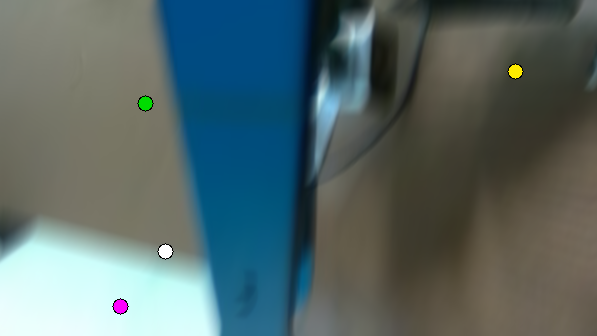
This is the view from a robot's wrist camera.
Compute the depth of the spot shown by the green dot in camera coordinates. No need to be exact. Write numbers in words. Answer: forty inches
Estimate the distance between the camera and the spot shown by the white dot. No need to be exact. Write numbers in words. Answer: forty-one inches
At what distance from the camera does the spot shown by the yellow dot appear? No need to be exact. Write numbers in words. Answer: thirteen inches
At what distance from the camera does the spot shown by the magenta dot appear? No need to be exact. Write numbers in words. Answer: twenty-eight inches
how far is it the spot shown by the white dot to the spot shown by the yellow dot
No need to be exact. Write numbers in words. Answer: thirty-three inches
